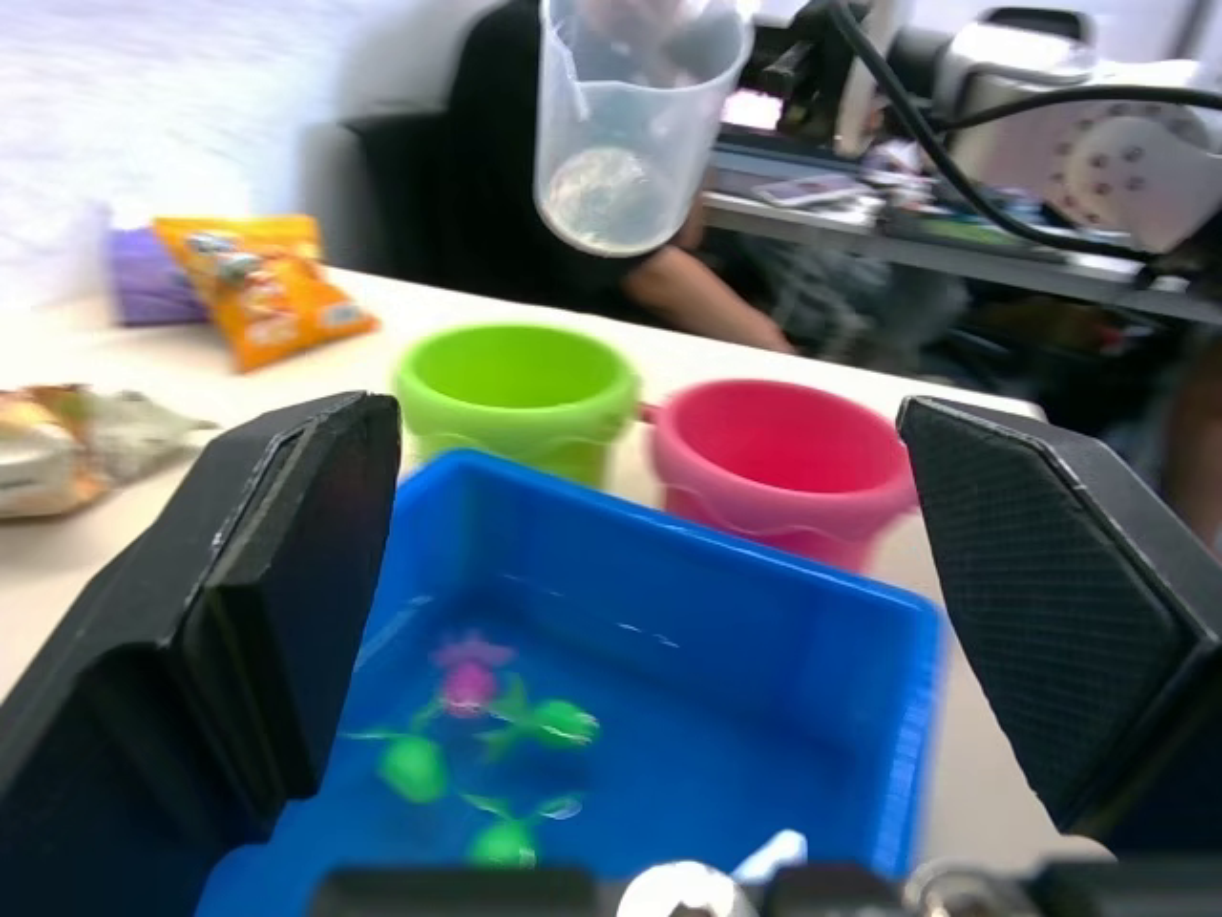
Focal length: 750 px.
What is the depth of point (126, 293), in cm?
60.0
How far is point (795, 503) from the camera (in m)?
0.280
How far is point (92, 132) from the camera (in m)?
0.630
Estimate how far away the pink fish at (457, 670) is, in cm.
30.0
